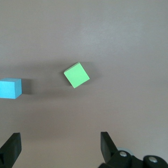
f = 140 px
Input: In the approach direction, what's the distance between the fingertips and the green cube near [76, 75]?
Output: Close to 271 millimetres.
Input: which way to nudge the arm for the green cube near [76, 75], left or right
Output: Right, no doubt.
